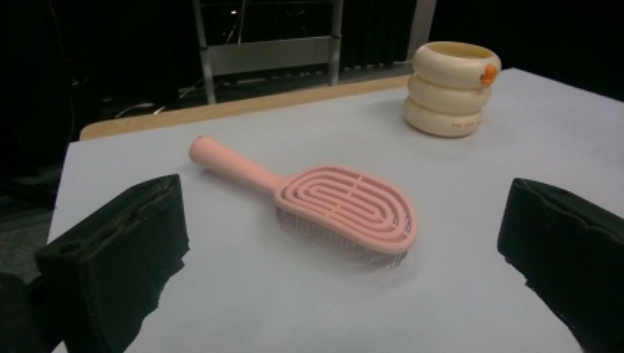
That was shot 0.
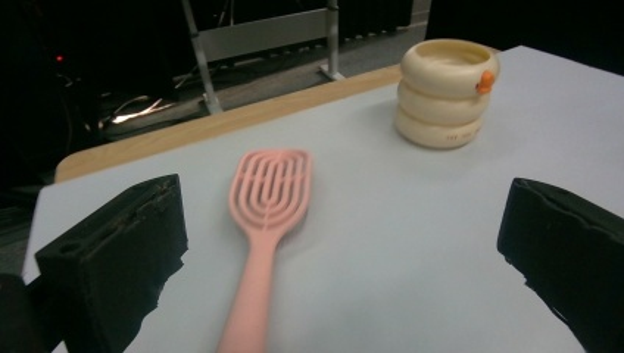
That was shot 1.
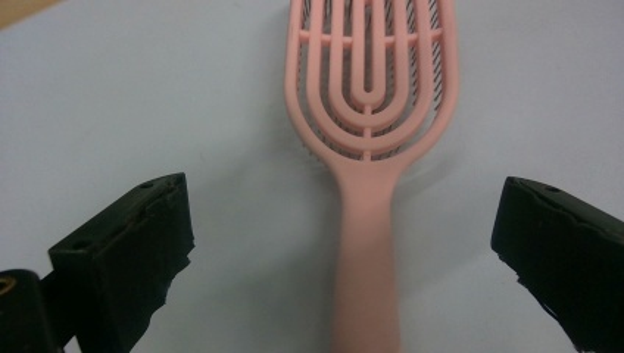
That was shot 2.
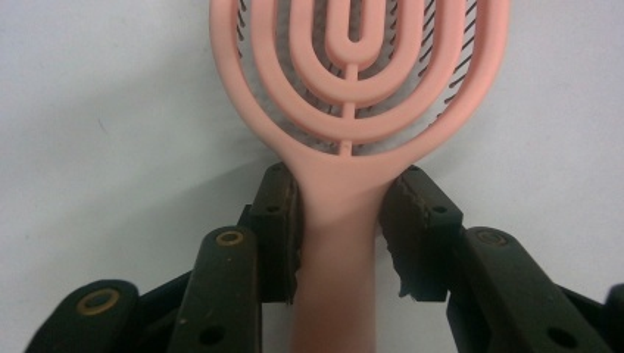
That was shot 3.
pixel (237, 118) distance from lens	11.3 centimetres
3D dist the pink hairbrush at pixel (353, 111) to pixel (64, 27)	11.6 centimetres
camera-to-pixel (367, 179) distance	7.9 centimetres
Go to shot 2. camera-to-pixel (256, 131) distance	17.2 centimetres
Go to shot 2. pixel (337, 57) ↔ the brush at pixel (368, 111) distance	2.7 centimetres
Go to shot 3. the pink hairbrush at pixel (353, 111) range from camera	7.6 centimetres
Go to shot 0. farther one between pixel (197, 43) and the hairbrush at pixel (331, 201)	Pixel (197, 43)
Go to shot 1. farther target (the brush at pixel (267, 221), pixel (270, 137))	Pixel (270, 137)
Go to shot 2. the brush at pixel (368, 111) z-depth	13.6 centimetres
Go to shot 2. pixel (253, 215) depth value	16.0 centimetres
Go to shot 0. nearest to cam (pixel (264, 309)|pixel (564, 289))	Pixel (564, 289)
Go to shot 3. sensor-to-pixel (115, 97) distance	11.5 centimetres
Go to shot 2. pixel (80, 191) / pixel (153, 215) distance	13.4 centimetres
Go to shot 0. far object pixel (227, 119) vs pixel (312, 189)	Pixel (227, 119)
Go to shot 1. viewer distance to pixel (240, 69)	210.8 centimetres
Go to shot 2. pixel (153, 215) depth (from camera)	7.4 centimetres
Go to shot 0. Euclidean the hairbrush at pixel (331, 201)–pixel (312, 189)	2.4 centimetres
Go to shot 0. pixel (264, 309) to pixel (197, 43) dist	173.2 centimetres
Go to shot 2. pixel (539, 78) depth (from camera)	16.3 centimetres
